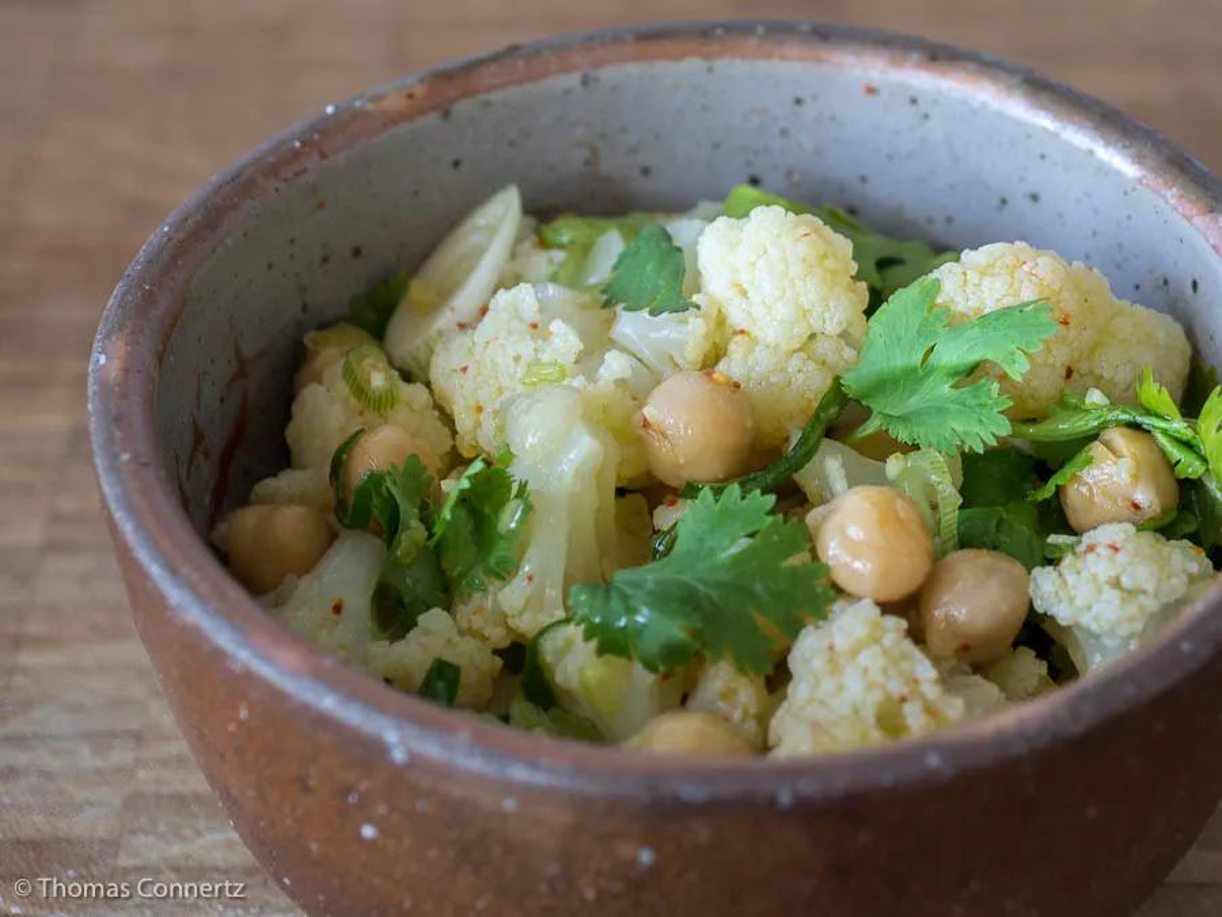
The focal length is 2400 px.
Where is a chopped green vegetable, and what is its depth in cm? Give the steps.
Location: (710, 588)
Endpoints: (585, 635), (808, 550)
Apparent size = sqrt((808 - 585)**2 + (635 - 550)**2) = 239 px
Physical size ~ 2.3 cm
Depth = focal length * physical size / apparent size = 2400 * 2.3 / 239 = 23.1 cm
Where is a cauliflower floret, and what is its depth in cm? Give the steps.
Location: (1080, 315)
Endpoints: (941, 266), (1186, 381)
Apparent size = sqrt((1186 - 941)**2 + (381 - 266)**2) = 271 px
Physical size ~ 2.9 cm
Depth = focal length * physical size / apparent size = 2400 * 2.9 / 271 = 25.7 cm
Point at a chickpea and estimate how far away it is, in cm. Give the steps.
Location: (873, 542)
Endpoints: (816, 507), (923, 578)
Apparent size = sqrt((923 - 816)**2 + (578 - 507)**2) = 128 px
Physical size ~ 1.2 cm
Depth = focal length * physical size / apparent size = 2400 * 1.2 / 128 = 22.5 cm
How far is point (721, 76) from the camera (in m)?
0.290
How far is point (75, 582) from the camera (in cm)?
30.2
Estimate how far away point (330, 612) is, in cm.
24.5
